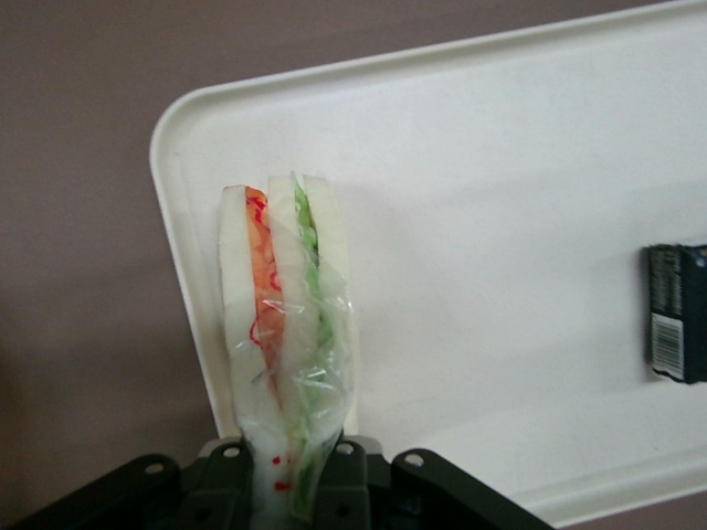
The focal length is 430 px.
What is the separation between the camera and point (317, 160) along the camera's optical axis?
0.22 metres

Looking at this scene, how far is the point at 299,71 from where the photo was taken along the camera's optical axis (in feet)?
0.70

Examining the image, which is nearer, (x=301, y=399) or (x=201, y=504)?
(x=201, y=504)

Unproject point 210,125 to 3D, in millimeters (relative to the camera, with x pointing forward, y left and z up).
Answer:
(213, 73, 73)

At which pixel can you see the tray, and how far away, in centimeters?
[496,199], 22.8 centimeters

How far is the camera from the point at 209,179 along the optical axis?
21.5 centimetres

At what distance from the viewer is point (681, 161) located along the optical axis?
0.770ft

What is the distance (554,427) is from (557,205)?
0.12 meters

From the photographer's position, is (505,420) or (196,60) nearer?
(196,60)

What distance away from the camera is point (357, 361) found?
229mm

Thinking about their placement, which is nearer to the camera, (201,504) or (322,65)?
(201,504)

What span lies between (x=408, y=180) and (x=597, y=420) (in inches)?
6.87

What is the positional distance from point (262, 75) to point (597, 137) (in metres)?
0.18

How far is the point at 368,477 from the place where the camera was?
0.11 metres

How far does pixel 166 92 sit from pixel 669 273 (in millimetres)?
269

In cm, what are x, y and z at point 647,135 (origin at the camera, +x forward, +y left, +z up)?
(23.2, -15.9, 7.4)

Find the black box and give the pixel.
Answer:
(675, 313)

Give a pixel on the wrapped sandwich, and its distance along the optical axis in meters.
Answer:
[285, 319], 0.131 meters

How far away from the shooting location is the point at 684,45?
0.752 feet

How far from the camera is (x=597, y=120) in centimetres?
22.9
